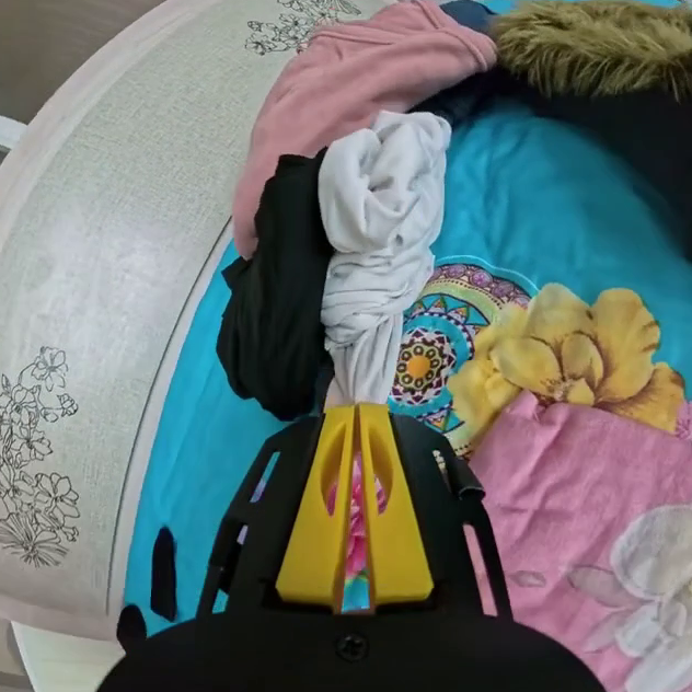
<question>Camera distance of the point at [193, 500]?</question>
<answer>The point at [193, 500] sits about 32.8 cm away.</answer>
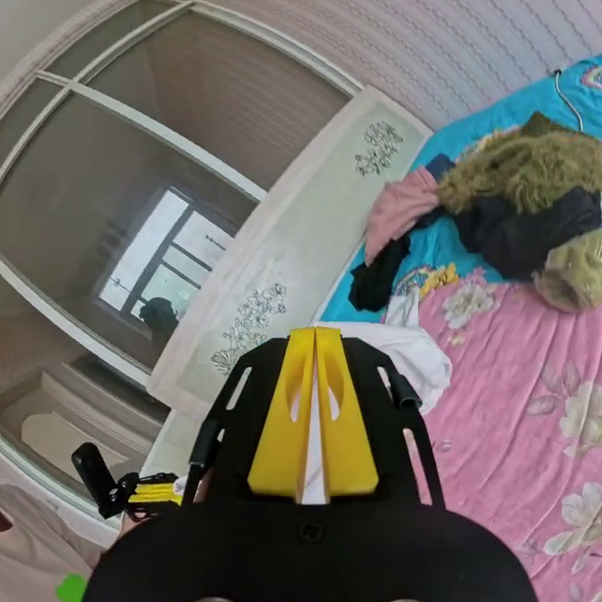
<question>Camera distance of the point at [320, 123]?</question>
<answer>The point at [320, 123] sits about 117.4 cm away.</answer>
